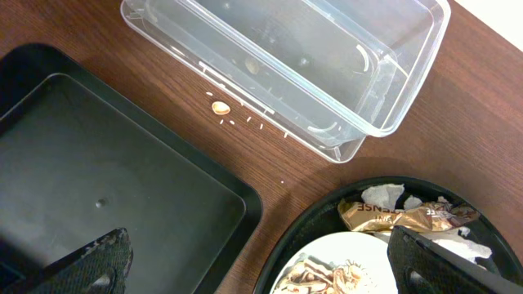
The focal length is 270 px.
Question: With columns numbered from the right edge, is the column shift that would bring the shallow black tray seen at 90,152 to the centre positive or negative?
Answer: Negative.

Question: Pulling the gold wrapper seen at 435,217 toward the side edge of the photo it's closest to: left or right?
Answer: Right.

